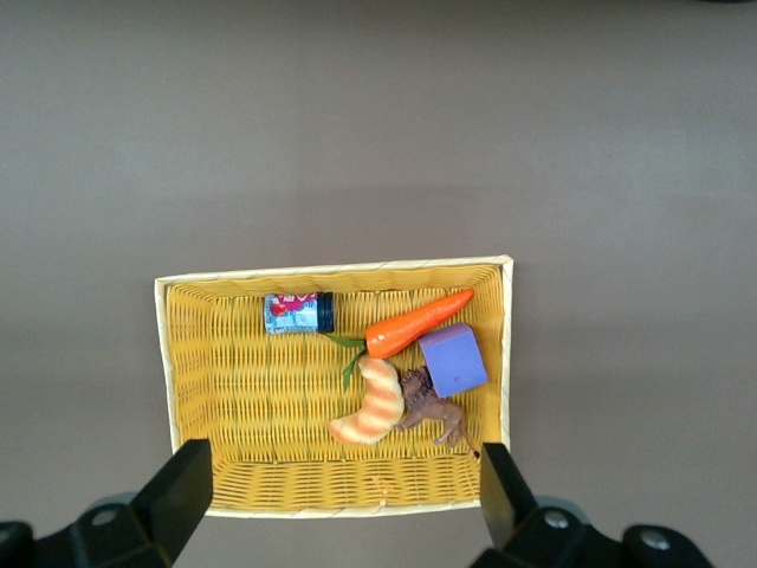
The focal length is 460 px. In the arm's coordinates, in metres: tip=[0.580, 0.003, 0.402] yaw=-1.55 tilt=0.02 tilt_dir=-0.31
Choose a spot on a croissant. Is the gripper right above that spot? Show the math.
Croissant: pixel (382, 411)
Spot straight below the gripper: (367, 303)
Error right in the image ≈ 0.017 m
Error up in the image ≈ -0.123 m
Image right, in the arm's axes = (cos(yaw), sin(yaw)) = (cos(-1.55), sin(-1.55)) = (0.021, -1.000)
Image up, in the arm's axes = (-sin(yaw), cos(yaw)) = (1.000, 0.021)
Move = error right × image right + error up × image up = 0.017 × (0.021, -1.000) + (-0.123) × (1.000, 0.021) = (-0.123, -0.020) m
Target = tip + move = (0.580, 0.003) + (-0.123, -0.020) = (0.457, -0.017) m
Distance to move = √((-0.123)² + (-0.020)²) = 0.125 m
Lined up (within 0.02 m)? 0.125 ≥ 0.02, so no
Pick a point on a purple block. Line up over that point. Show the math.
Purple block: pixel (451, 348)
Spot straight below the gripper: (367, 303)
Error right in the image ≈ 0.095 m
Error up in the image ≈ -0.046 m
Image right, in the arm's axes = (cos(yaw), sin(yaw)) = (cos(-1.55), sin(-1.55)) = (0.021, -1.000)
Image up, in the arm's axes = (-sin(yaw), cos(yaw)) = (1.000, 0.021)
Move = error right × image right + error up × image up = 0.095 × (0.021, -1.000) + (-0.046) × (1.000, 0.021) = (-0.044, -0.096) m
Target = tip + move = (0.580, 0.003) + (-0.044, -0.096) = (0.536, -0.093) m
Distance to move = √((-0.044)² + (-0.096)²) = 0.106 m
Lined up before moving (within 0.02 m)? 0.106 ≥ 0.02, so no
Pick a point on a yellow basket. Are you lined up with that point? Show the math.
Yellow basket: pixel (258, 393)
Spot straight below the gripper: (367, 303)
Error right in the image ≈ -0.136 m
Error up in the image ≈ -0.112 m
Image right, in the arm's axes = (cos(yaw), sin(yaw)) = (cos(-1.55), sin(-1.55)) = (0.021, -1.000)
Image up, in the arm's axes = (-sin(yaw), cos(yaw)) = (1.000, 0.021)
Move = error right × image right + error up × image up = -0.136 × (0.021, -1.000) + (-0.112) × (1.000, 0.021) = (-0.115, 0.134) m
Target = tip + move = (0.580, 0.003) + (-0.115, 0.134) = (0.465, 0.137) m
Distance to move = √((-0.115)² + 0.134²) = 0.177 m
Lined up (within 0.02 m)? 0.177 ≥ 0.02, so no
